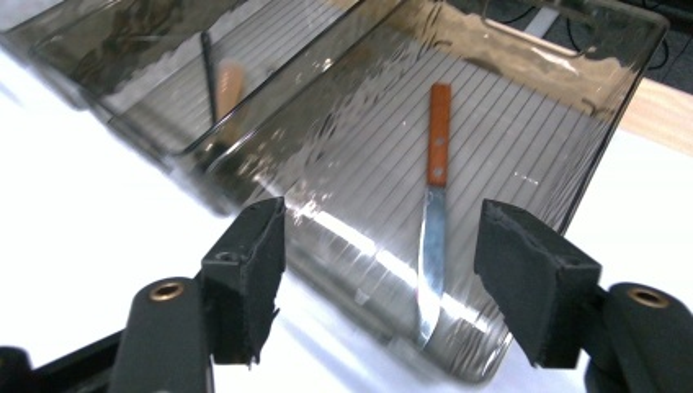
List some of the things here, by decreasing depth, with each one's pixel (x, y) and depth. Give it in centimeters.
light wooden handle utensil: [229, 87]; 29.5 cm
clear gray plastic tray: [330, 118]; 25.6 cm
knife with wooden handle: [430, 282]; 22.1 cm

